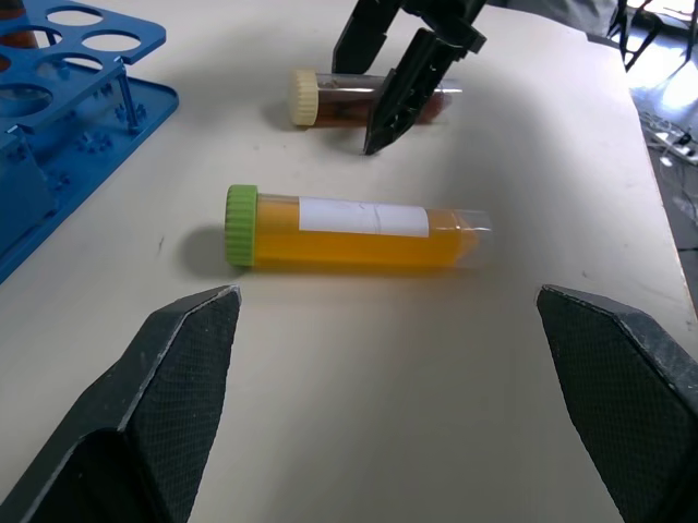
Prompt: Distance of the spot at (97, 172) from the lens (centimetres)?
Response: 20.7 centimeters.

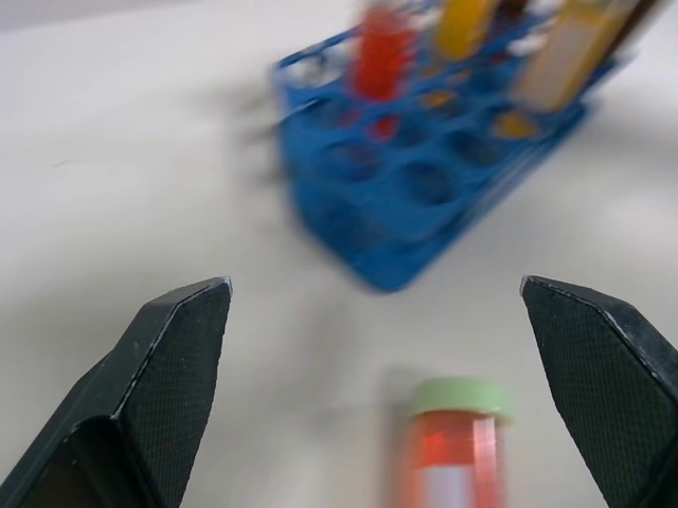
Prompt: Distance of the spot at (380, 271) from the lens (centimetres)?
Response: 20.0 centimeters.

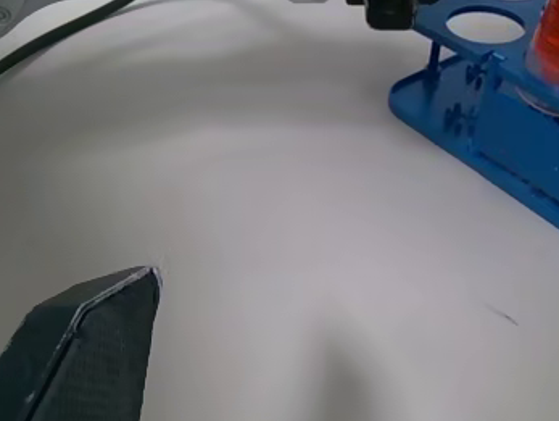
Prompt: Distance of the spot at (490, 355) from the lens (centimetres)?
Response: 17.5 centimeters.

